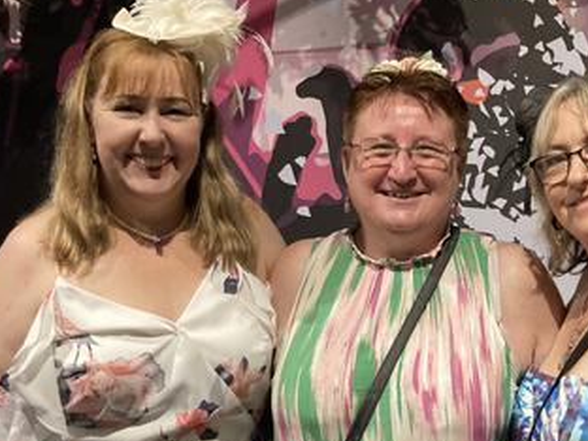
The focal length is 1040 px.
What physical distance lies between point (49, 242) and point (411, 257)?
2.20ft

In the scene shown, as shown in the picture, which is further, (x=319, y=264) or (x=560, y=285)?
(x=560, y=285)

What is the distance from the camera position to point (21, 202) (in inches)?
110

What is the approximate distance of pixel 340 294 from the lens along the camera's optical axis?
1.99 metres

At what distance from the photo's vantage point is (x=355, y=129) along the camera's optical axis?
6.54 ft

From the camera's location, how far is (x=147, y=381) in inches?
74.0

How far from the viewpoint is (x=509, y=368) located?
6.04 feet

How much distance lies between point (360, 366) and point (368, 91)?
0.53 metres

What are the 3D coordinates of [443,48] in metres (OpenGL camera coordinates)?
(0.36, 0.42, -2.50)

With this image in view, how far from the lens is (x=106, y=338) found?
6.16ft

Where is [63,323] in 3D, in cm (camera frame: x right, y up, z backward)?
(-41, -18, -189)

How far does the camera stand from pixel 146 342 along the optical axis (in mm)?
1884

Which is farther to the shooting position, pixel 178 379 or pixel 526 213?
pixel 526 213

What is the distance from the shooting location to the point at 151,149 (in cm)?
192

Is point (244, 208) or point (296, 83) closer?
point (244, 208)

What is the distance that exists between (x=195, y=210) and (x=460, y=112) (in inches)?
21.9

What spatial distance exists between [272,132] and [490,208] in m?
0.58

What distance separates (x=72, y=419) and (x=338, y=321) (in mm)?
508

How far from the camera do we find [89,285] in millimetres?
1927

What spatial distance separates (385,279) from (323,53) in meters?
0.83

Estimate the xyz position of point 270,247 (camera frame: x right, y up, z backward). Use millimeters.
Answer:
(-48, -57, -2182)
